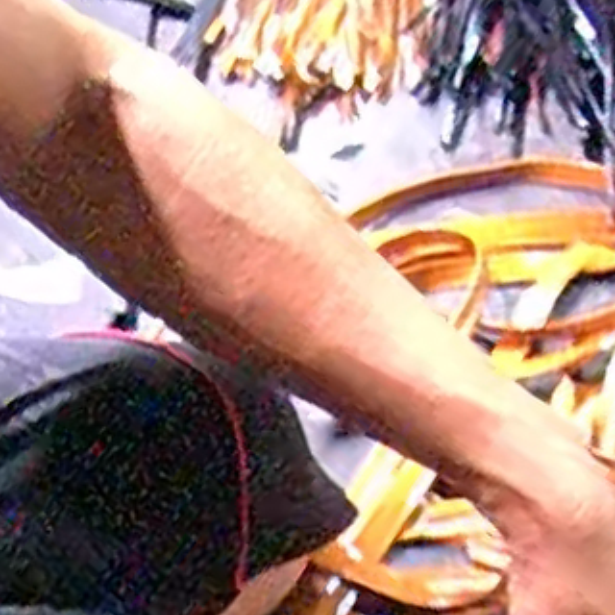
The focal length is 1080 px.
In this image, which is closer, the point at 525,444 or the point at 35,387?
the point at 525,444

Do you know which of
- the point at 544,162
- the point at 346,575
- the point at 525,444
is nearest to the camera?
the point at 525,444

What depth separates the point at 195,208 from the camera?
1.255 ft

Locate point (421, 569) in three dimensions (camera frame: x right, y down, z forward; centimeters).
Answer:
(5.3, 12.4, 53.0)

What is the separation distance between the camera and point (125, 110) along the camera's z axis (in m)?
0.373

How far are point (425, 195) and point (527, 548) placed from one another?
353mm

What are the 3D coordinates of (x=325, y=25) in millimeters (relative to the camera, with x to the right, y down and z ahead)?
(14, -211, 801)

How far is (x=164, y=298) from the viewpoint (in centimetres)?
39.5

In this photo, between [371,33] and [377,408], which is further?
[371,33]

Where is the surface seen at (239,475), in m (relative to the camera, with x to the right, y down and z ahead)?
(-0.029, 0.069, 0.455)

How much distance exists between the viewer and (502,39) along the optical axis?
0.762m

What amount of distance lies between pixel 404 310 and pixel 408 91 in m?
0.385

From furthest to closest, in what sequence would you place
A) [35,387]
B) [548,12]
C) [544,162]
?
[548,12] → [544,162] → [35,387]

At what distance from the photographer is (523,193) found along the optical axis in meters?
0.680

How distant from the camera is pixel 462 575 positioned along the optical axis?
1.732ft

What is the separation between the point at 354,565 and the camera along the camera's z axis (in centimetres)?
52.5

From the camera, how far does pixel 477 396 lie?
15.44 inches

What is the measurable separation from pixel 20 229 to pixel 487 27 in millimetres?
363

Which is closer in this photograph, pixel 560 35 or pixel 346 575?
pixel 346 575

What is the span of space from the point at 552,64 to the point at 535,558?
435 mm

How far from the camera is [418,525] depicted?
0.545m

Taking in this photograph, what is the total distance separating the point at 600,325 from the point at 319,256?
0.247 meters

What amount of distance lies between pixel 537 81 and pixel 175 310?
1.394 ft
